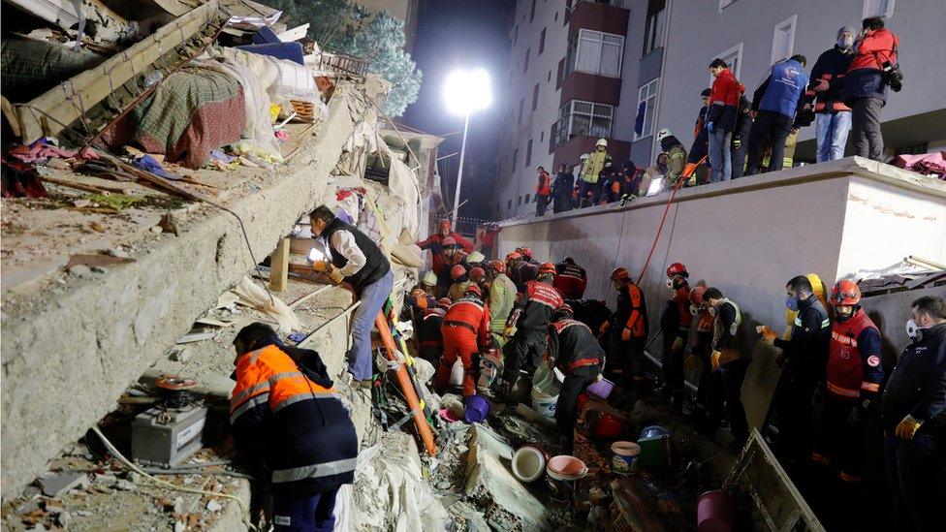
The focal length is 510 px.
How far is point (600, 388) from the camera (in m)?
6.691
